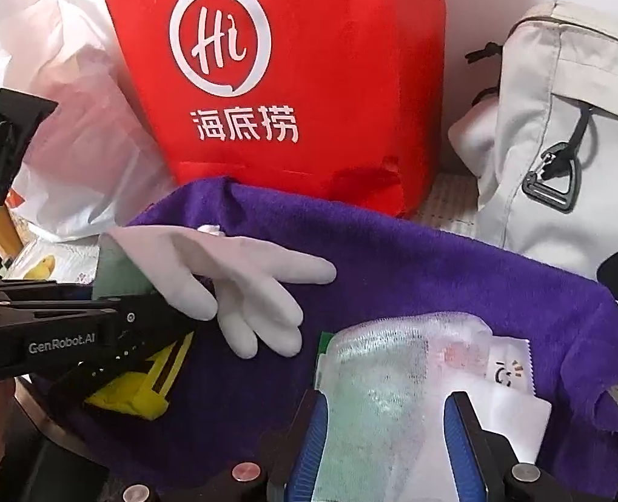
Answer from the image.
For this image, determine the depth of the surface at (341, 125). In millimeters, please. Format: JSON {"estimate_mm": 217}
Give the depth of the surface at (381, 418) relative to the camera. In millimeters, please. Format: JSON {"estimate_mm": 153}
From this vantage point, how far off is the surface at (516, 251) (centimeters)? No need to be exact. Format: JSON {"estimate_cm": 20}
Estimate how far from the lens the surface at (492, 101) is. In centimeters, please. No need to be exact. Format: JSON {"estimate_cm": 22}
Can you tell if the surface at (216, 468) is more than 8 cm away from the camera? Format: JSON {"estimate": true}
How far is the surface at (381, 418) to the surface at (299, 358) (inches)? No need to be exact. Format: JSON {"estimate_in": 3}
